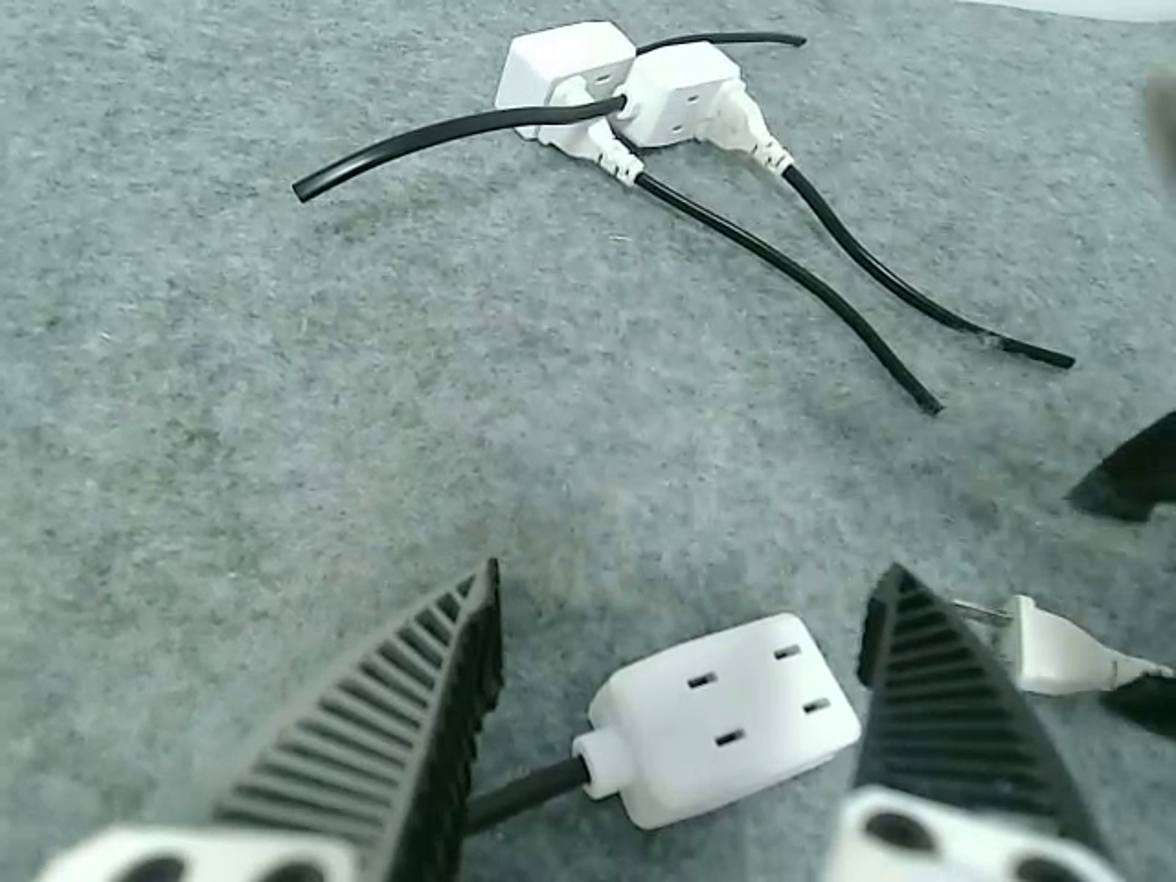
What's the range from the camera to the loose white two-prong plug at column 1057, row 647?
(A) 2 inches (B) 3 inches (C) 5 inches (D) 8 inches
Answer: D
Looking at this picture, how long is the white outlet socket at column 726, row 723?
(A) 4 inches (B) 2 inches
Answer: B
How far back from the lens is the white outlet socket at column 726, row 723?
(A) 4 inches (B) 6 inches (C) 2 inches
Answer: B
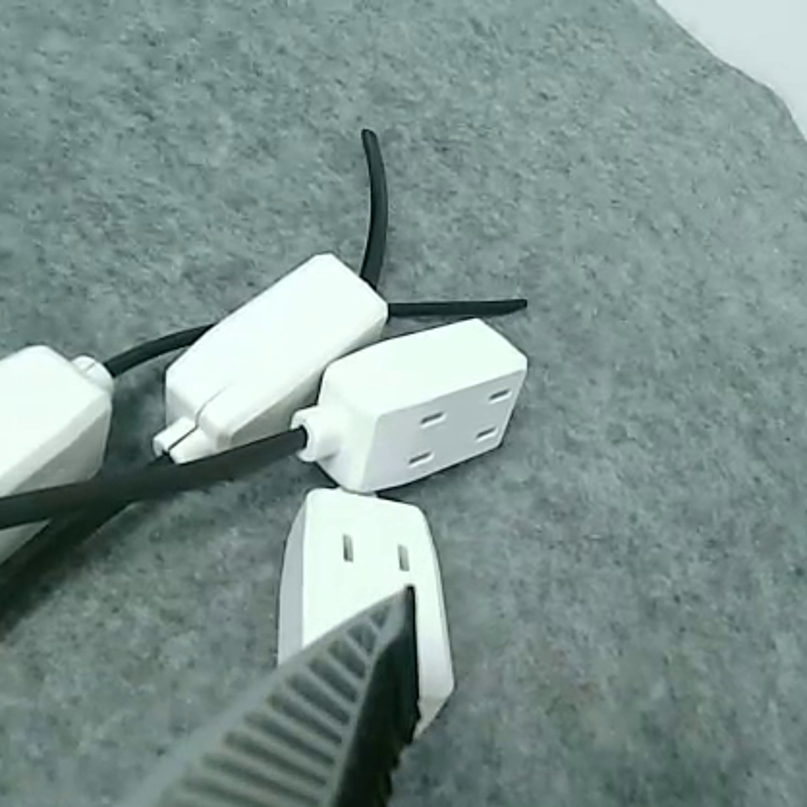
What's the range from the camera to the three-way socket at column 419, row 400?
(A) 7 inches (B) 14 inches (C) 29 inches
Answer: A
Looking at this picture, how long is the three-way socket at column 419, row 400?
(A) 6 inches (B) 4 inches (C) 10 inches (D) 2 inches
Answer: D
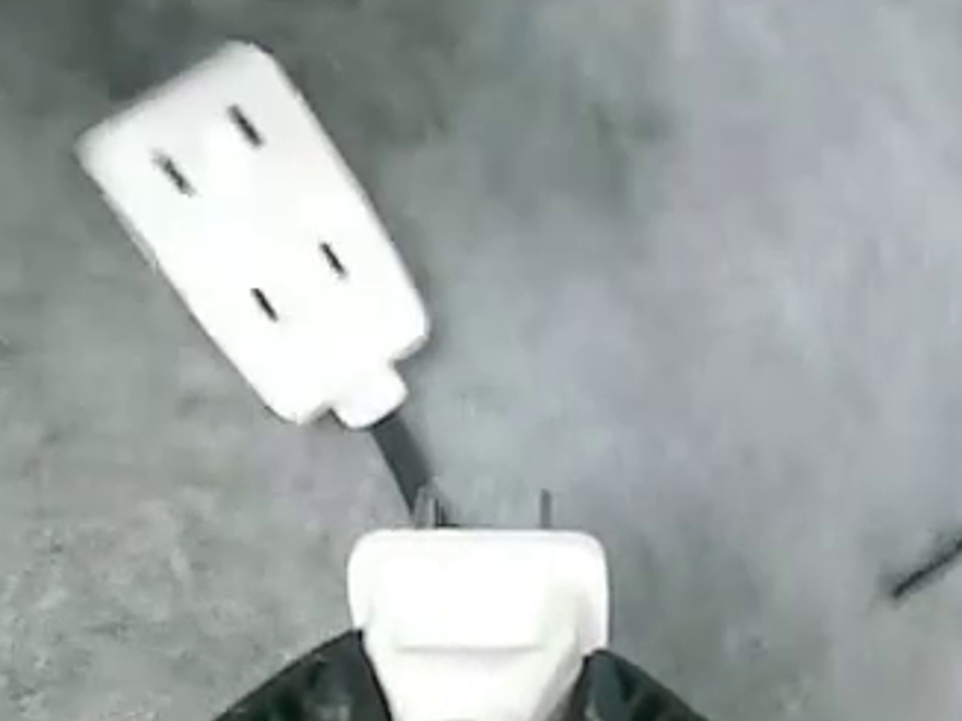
What's the range from the camera to the white outlet block at column 257, row 225?
(A) 8 inches (B) 11 inches
Answer: A
Looking at this picture, how long is the white outlet block at column 257, row 225?
(A) 2 inches (B) 4 inches (C) 7 inches
Answer: A
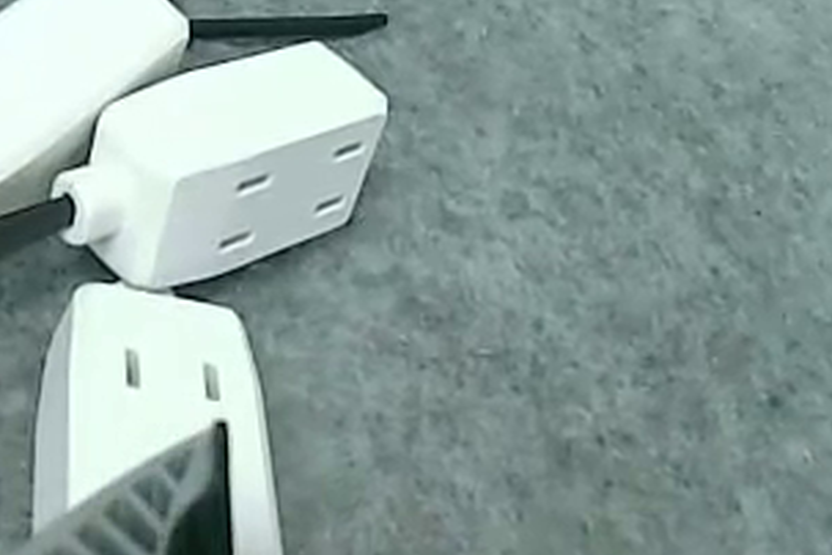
What's the range from the camera to the outlet sockets at column 234, row 160?
(A) 18 inches (B) 7 inches (C) 12 inches
Answer: B
